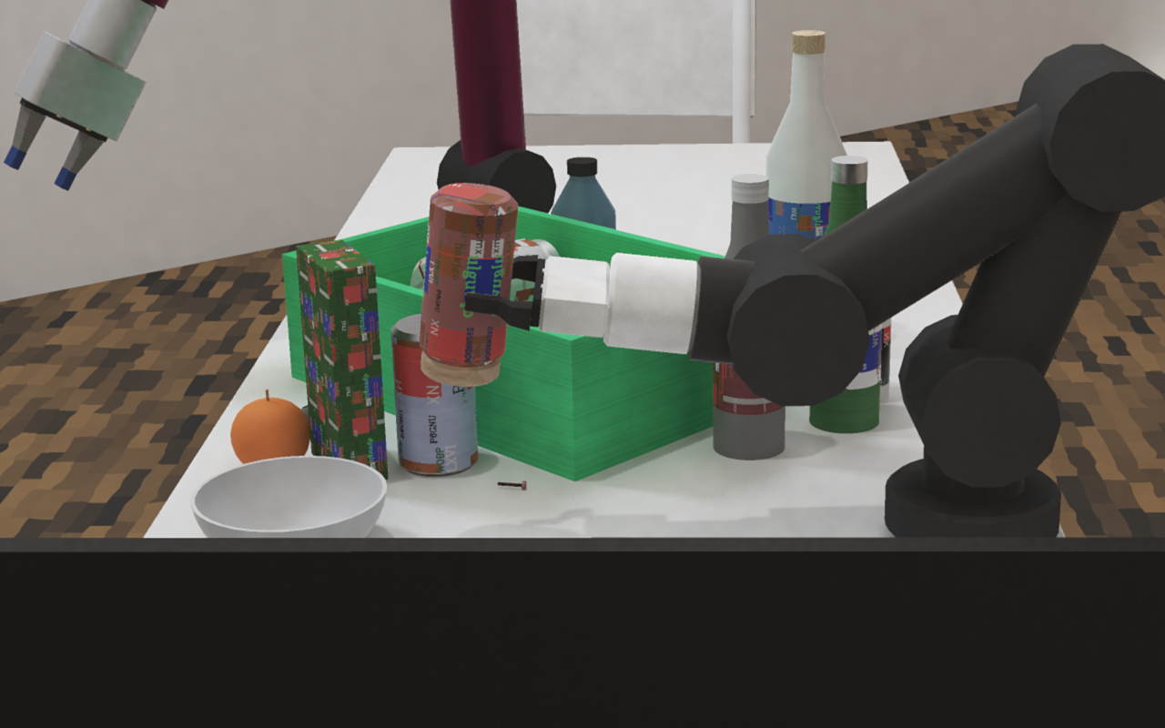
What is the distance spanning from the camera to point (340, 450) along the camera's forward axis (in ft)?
5.108

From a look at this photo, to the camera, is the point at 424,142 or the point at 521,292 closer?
the point at 521,292

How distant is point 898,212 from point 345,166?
10.889ft

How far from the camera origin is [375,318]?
153.6 centimetres

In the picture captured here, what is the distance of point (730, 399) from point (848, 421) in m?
0.123

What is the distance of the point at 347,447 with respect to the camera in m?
1.558

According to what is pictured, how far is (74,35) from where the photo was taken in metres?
1.751

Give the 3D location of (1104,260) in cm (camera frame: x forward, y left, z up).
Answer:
(424.9, -114.0, 22.6)

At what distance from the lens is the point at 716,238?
2.248 meters

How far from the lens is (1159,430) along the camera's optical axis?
328.5cm

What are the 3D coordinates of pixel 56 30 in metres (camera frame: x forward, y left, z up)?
(4.079, 1.102, 0.699)

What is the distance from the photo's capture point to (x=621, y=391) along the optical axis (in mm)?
1585

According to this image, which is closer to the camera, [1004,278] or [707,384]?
[1004,278]

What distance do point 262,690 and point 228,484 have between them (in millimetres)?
324

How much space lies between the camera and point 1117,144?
1316mm

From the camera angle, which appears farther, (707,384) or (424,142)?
(424,142)

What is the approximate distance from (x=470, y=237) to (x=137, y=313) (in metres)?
2.831
